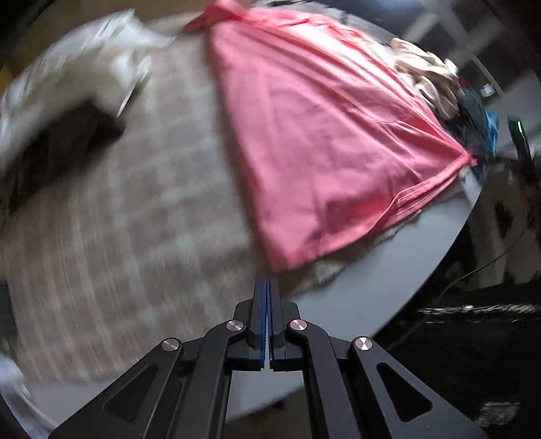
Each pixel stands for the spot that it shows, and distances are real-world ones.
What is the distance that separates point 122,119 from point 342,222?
22.9 centimetres

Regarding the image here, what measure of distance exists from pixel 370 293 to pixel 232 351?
15.3cm

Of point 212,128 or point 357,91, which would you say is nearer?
point 212,128

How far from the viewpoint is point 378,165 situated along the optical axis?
0.628 feet

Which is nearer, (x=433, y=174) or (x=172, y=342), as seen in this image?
(x=172, y=342)

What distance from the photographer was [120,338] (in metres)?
0.114

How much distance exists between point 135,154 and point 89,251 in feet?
0.298

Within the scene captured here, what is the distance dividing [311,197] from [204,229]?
8.8 centimetres

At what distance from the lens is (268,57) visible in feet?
0.670

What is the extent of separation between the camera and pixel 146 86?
0.162m

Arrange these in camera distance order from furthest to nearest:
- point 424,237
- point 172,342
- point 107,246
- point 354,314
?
point 424,237 → point 354,314 → point 107,246 → point 172,342

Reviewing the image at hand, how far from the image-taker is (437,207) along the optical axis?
0.224 metres

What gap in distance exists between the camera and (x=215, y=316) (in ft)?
0.452

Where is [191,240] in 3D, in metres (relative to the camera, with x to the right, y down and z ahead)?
(-0.055, 0.009, 0.146)

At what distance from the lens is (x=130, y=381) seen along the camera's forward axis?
1.61 inches

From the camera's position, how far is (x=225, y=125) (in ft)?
0.561

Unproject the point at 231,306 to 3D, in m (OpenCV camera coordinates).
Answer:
(-0.025, 0.057, 0.142)
